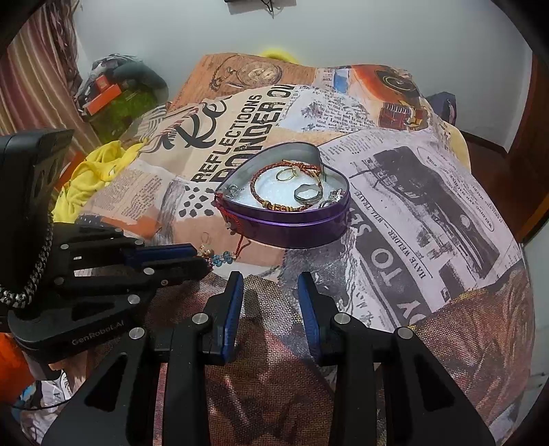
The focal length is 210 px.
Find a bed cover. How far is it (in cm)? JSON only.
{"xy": [428, 256], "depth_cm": 11.9}
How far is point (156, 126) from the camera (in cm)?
84.5
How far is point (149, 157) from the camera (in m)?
0.252
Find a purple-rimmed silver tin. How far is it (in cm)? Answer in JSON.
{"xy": [309, 228], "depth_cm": 13.6}
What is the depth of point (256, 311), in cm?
13.0
